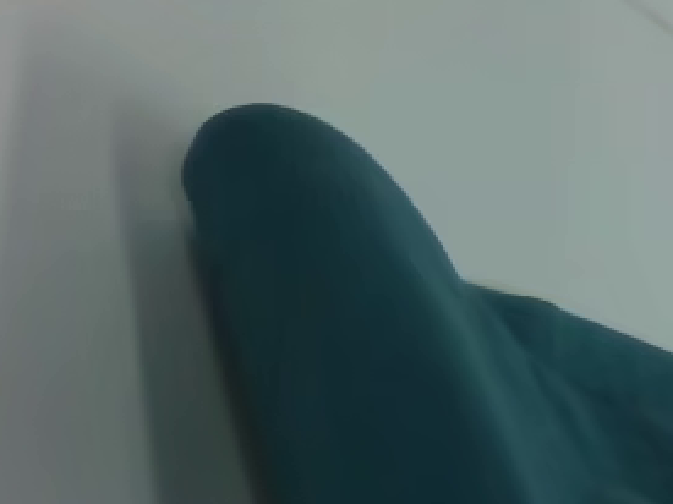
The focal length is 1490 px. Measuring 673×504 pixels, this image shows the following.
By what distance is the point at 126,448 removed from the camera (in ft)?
0.77

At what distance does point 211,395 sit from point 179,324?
0.043 ft

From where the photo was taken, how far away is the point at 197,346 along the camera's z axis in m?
0.25

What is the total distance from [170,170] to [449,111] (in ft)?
0.31

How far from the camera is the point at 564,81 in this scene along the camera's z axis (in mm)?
391

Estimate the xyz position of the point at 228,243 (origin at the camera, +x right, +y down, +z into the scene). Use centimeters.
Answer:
(-1.8, -0.1, 25.4)

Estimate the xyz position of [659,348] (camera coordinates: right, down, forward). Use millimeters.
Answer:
(77, 23, 355)

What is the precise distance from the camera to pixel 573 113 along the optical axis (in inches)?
15.26

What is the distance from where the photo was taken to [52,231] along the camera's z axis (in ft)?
0.79

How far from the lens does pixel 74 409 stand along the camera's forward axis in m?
0.23

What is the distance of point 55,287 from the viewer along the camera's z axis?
0.772ft

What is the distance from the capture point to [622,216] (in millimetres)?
386

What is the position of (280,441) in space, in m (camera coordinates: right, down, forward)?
(-0.009, 0.031, 0.244)

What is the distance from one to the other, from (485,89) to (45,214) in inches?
5.79

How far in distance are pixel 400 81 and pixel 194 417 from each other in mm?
112

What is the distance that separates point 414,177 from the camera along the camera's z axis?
0.32 metres

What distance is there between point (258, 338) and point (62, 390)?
0.04 meters
